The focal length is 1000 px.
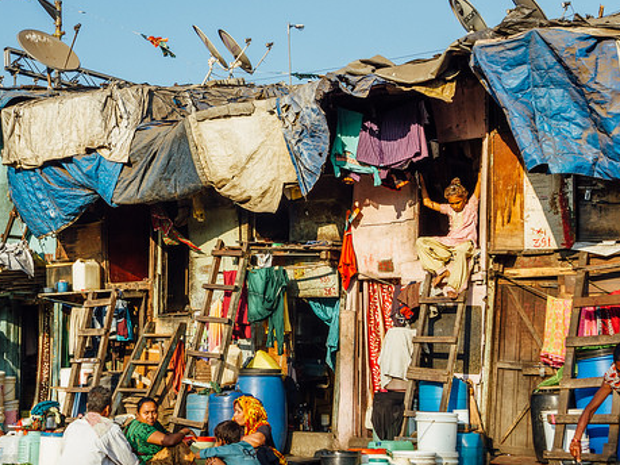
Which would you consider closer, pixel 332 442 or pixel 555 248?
pixel 555 248

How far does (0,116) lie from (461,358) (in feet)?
28.8

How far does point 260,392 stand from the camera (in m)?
13.1

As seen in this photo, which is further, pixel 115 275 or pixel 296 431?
pixel 115 275

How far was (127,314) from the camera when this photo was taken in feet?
53.7

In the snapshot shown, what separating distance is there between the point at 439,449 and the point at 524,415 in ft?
6.50

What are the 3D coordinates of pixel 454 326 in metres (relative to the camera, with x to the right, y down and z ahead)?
(1.73, 1.12, 11.94)

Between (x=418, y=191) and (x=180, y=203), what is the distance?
14.2 ft

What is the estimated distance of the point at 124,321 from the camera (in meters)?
16.4

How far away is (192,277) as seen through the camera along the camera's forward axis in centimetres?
1586

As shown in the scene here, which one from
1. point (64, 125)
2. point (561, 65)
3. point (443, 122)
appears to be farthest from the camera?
point (64, 125)

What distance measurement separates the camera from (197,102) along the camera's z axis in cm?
1604

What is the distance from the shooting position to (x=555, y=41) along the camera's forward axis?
10436 mm

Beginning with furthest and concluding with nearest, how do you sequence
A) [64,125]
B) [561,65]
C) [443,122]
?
[64,125] > [443,122] > [561,65]

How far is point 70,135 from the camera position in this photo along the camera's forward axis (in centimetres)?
1535

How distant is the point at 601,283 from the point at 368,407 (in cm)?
393

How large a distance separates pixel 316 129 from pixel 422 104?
135cm

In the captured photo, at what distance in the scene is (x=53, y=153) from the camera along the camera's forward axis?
15526mm

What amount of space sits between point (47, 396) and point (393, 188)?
27.8 ft

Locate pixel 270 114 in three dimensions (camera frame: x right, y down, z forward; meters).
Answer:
(-0.53, -1.59, 13.39)

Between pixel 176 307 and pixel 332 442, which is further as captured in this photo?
pixel 176 307

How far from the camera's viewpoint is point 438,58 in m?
11.5

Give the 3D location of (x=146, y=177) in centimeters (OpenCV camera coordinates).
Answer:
(-238, -80, 1444)
